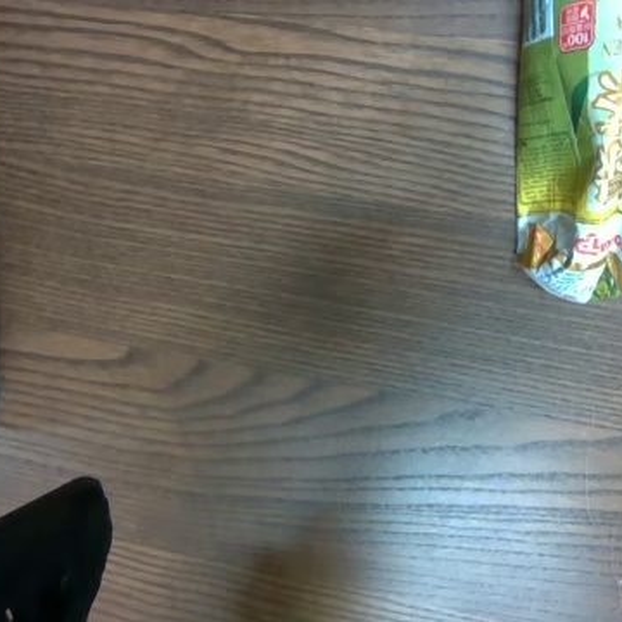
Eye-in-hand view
<question>Which way in the onboard image, up or down, gets the tool pointing at the green packet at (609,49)?</question>
<answer>up</answer>
<question>distance left right from fingers to the green packet (centimetres)?</question>
<answer>right 7 centimetres</answer>
<question>the depth at the green packet (centimetres)?</question>
<answer>approximately 19 centimetres</answer>
